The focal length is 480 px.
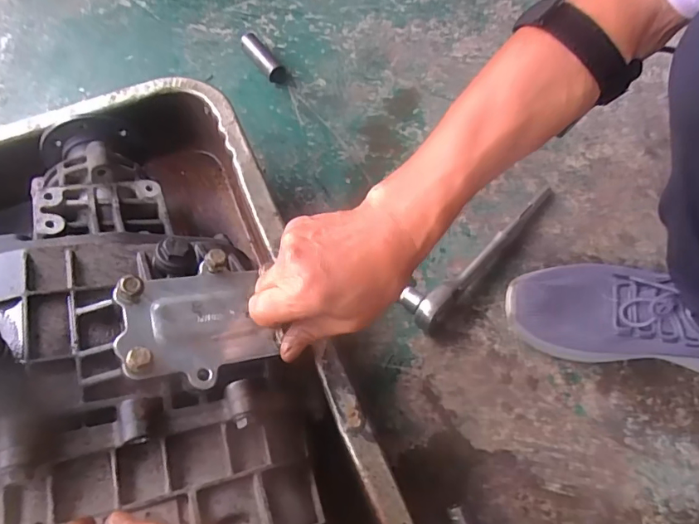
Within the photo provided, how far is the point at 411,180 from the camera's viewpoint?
12.93 inches

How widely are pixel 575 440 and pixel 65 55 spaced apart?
2.648 ft

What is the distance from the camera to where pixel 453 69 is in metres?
0.682

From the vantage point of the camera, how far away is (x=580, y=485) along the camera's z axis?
0.460m

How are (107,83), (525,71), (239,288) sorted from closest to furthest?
(525,71) → (239,288) → (107,83)

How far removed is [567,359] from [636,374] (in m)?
0.066

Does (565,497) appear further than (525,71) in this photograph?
Yes

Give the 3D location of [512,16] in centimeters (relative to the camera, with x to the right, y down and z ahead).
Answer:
(24.1, -36.7, 72.8)

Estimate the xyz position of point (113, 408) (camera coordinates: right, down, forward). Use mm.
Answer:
(-156, 96, 304)

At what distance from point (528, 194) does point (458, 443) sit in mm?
309

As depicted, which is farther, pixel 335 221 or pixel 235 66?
pixel 235 66

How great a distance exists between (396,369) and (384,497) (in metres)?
0.160

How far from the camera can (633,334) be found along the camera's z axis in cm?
46.5

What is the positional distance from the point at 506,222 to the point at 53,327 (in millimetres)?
481

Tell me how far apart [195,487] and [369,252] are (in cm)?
18.9

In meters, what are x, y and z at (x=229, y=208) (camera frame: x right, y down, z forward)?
(-0.147, -0.065, 0.571)

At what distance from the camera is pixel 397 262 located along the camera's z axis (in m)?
0.317

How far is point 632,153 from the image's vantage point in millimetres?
629

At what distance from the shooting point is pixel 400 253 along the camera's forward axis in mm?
318

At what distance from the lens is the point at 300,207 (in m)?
0.586

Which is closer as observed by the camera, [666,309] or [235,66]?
[666,309]

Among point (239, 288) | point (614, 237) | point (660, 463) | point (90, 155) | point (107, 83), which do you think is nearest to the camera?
point (239, 288)

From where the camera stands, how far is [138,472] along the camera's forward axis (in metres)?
0.296
